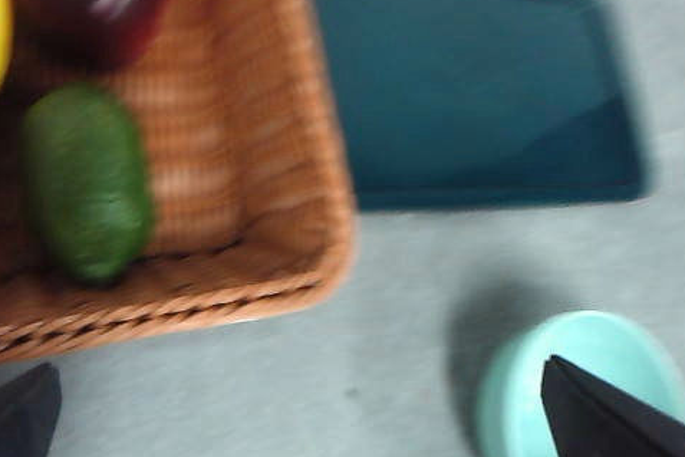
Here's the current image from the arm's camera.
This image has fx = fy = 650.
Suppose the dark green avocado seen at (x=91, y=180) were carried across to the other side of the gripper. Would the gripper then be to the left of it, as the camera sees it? yes
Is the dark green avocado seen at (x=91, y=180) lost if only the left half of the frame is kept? no
